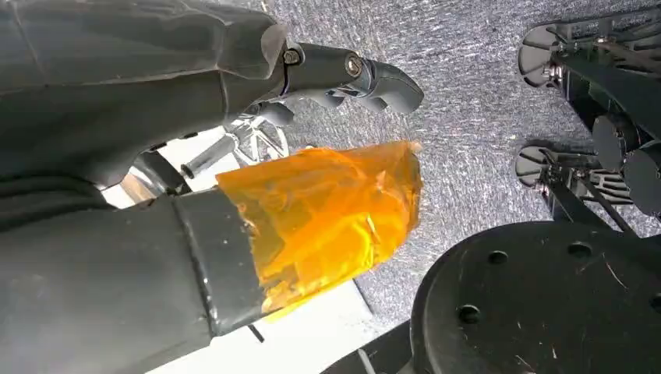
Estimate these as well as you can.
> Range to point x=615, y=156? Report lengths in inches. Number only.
11.7
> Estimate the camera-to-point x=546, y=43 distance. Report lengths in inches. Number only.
20.2
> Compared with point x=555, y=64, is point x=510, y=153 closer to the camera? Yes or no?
no
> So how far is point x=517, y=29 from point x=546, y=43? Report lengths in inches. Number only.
2.0
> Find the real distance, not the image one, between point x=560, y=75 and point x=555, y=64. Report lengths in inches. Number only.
1.2
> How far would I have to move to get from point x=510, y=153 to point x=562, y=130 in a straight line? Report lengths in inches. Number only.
4.0
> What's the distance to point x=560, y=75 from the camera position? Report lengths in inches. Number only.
17.8
